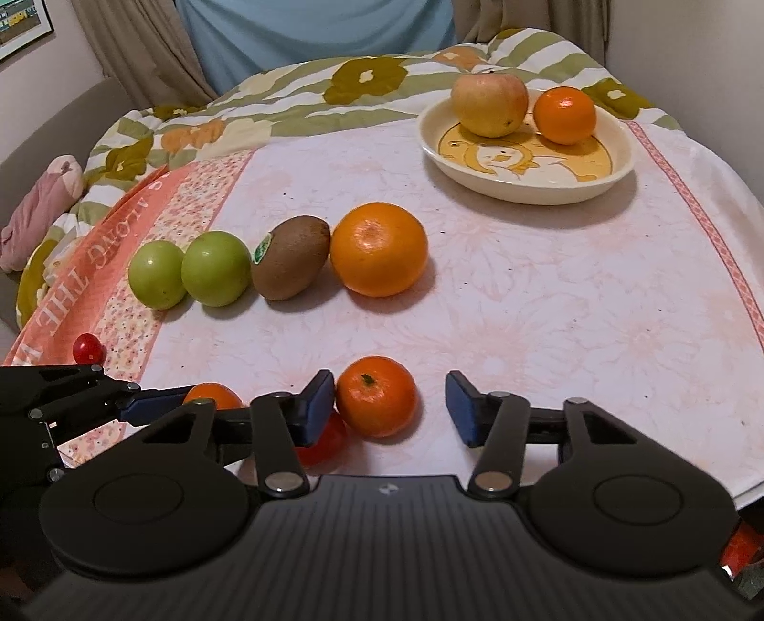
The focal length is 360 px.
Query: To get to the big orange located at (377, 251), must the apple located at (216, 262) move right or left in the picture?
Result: Right.
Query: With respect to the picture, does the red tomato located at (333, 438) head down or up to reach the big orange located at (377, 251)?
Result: Up.
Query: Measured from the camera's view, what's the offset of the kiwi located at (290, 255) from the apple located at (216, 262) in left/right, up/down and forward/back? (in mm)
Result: 56 millimetres right, 2 millimetres up, 11 millimetres back.
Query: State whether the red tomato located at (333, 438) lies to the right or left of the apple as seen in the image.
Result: Right.
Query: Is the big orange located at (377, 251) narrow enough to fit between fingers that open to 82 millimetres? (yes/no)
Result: Yes.
